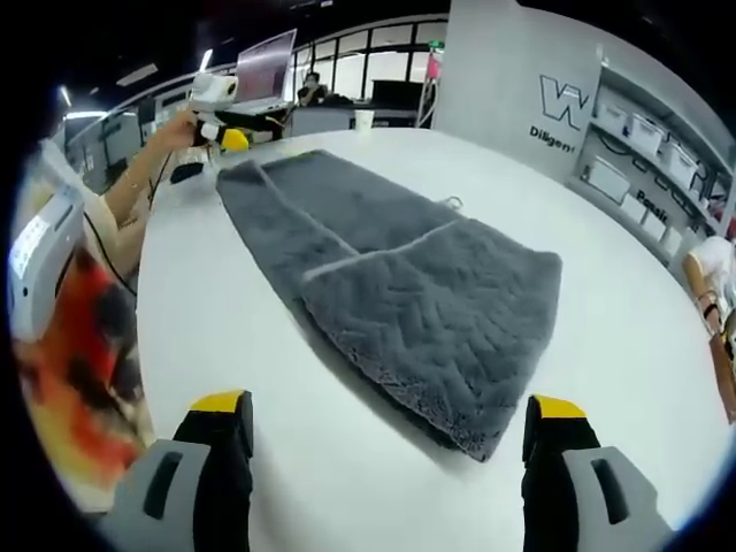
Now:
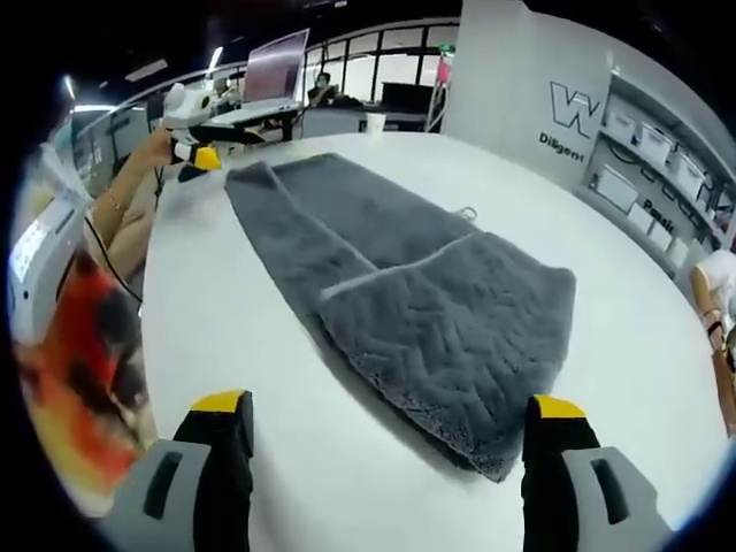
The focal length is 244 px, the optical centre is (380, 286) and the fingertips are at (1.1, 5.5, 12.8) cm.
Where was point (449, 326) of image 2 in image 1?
[428, 305]
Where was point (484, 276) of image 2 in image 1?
[467, 260]
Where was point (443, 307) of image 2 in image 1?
[422, 288]
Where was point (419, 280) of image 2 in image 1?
[401, 264]
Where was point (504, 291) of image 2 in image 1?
[486, 273]
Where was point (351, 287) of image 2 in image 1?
[332, 269]
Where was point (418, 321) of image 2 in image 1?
[397, 301]
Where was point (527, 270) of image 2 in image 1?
[510, 254]
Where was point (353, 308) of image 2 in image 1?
[335, 290]
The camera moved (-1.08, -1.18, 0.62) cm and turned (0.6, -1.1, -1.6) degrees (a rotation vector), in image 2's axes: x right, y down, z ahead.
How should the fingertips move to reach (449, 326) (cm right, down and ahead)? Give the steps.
Match in image 1: (428, 305)
Lens distortion: small
Corrected for the turn = (428, 305) rotated by (-0.6, 1.1, 1.6) degrees = (432, 309)
Shift in x = 432 - 449 = -17 px
Pixels from centre = 432 - 380 = 52 px
Depth = (focal length * move right - pixels from centre * move ahead) / shift = (244 * (-1.08) - 52 * 0.62) / (-17) = (-263.52 - 32.24) / (-17) = -295.76 / (-17) = 17.4 cm
Right of the camera: about 5.0 cm
Down from the camera: about 3.0 cm
From the fingertips = (right, down, depth) - fingertips = (5.0, 3.0, 17.4) - (1.1, 5.5, 12.8) = (3.9, -2.5, 4.6) cm
If I closed now, would that point be between the fingertips? no
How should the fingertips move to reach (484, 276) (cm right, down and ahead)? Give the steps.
Match in image 1: (467, 260)
Lens distortion: too large to triangulate
Depth by eye: about 23.4 cm
Right of the camera: about 10.6 cm
Down from the camera: about -1.0 cm
From the fingertips = (right, down, depth) - fingertips = (10.6, -1.0, 23.4) - (1.1, 5.5, 12.8) = (9.5, -6.5, 10.6) cm
If I closed now, would that point be between the fingertips? no
